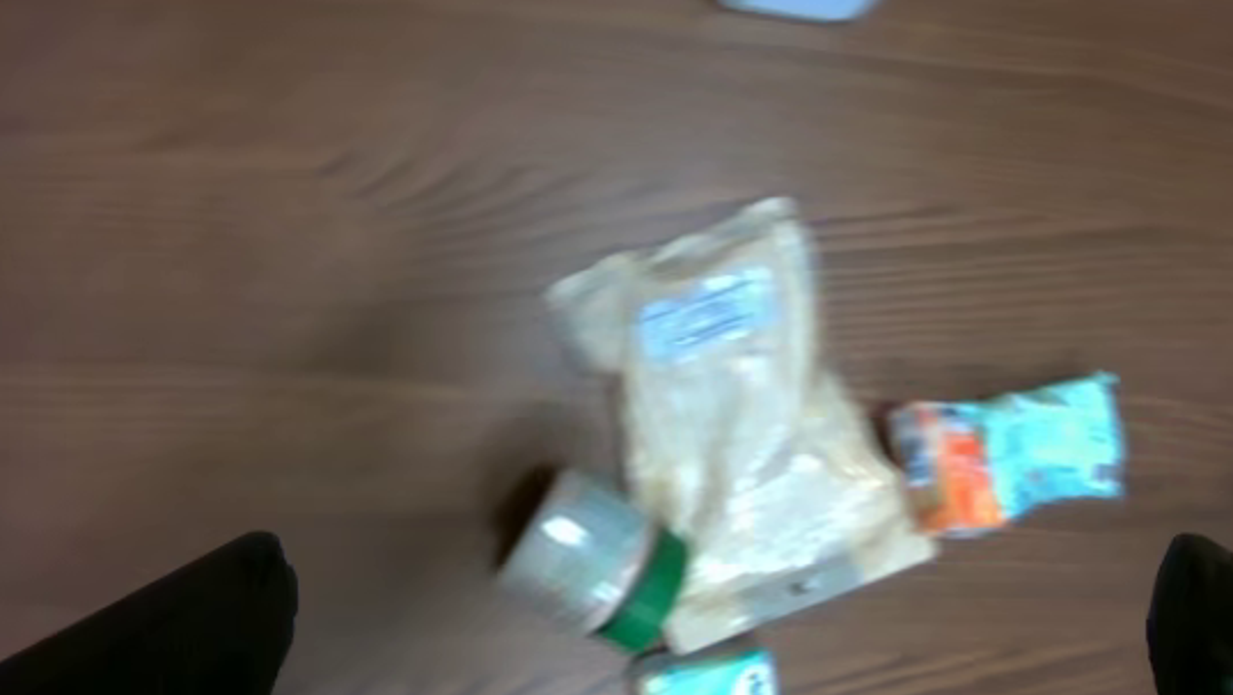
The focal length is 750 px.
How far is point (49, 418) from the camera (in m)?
0.368
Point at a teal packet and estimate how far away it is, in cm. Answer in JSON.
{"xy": [709, 691], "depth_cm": 40.4}
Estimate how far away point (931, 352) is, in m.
0.476
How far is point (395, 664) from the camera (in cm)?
39.7
